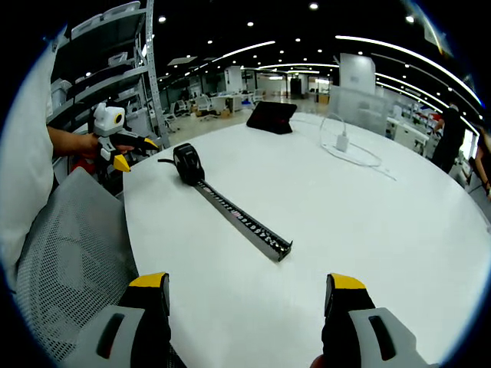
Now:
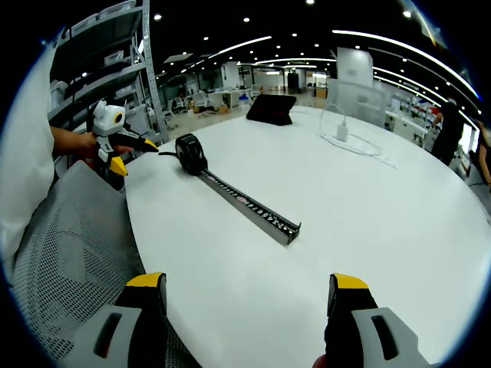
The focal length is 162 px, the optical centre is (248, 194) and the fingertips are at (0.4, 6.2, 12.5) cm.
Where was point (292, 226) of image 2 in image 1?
[284, 243]
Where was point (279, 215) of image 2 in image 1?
[272, 231]
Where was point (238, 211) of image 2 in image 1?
[232, 225]
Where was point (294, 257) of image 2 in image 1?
[285, 273]
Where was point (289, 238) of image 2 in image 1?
[280, 256]
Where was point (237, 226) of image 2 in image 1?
[230, 239]
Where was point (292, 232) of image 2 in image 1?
[283, 250]
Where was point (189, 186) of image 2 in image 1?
[185, 196]
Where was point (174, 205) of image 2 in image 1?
[170, 214]
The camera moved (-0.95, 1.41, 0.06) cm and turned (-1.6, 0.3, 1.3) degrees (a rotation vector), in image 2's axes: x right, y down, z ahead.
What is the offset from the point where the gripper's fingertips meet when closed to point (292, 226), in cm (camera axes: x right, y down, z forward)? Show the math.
Same point in image 1: (284, 243)
Lens distortion: too large to triangulate
Depth by eye ~ 19.4 cm
Right of the camera = (x - centre x) * depth / focal length = (292 - 248) * 19.4 / 162 = 5.3 cm
Down from the camera = (y - centre y) * depth / focal length = (226 - 194) * 19.4 / 162 = 3.8 cm
Offset = (right, down, depth) - fingertips = (5.3, 3.8, 19.4) - (0.4, 6.2, 12.5) = (4.9, -2.4, 6.9) cm
If I closed now, would that point be between the fingertips? no
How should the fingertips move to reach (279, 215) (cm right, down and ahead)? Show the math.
Same point in image 1: (272, 231)
Lens distortion: small
With the camera's turn undone = (272, 231) rotated by (1.6, -0.3, -1.3) degrees = (272, 226)
Disparity in y = 226 - 215 = 11 px
Pixels from centre = 226 - 194 = 32 px
Depth = (focal length * move down - pixels from centre * move ahead) / disparity = (162 * 1.41 - 32 * 0.06) / 11 = (228.42 - 1.92) / 11 = 226.5 / 11 = 20.6 cm
Right of the camera = (x - centre x) * depth / focal length = (279 - 248) * 20.6 / 162 = 3.9 cm
Down from the camera = (y - centre y) * depth / focal length = (215 - 194) * 20.6 / 162 = 2.7 cm
Offset = (right, down, depth) - fingertips = (3.9, 2.7, 20.6) - (0.4, 6.2, 12.5) = (3.5, -3.5, 8.1) cm
If I closed now, would that point be between the fingertips? no
